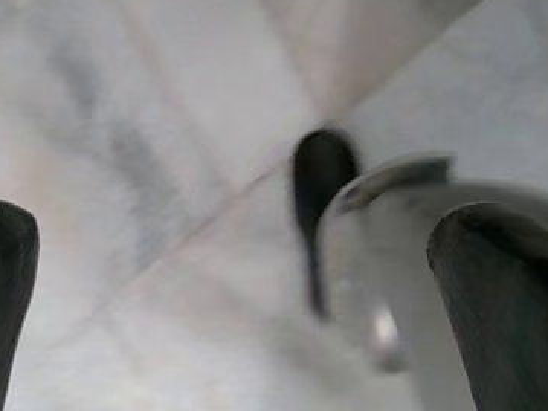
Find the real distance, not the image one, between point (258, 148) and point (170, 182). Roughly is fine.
I'd say 9 cm.
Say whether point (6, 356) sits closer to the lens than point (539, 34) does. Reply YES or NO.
YES
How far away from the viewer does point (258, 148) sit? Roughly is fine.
About 61 cm.
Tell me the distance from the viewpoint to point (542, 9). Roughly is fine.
Roughly 61 cm from the viewpoint.
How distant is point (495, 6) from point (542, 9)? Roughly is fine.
~4 cm
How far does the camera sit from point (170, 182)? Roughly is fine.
61 cm or so.
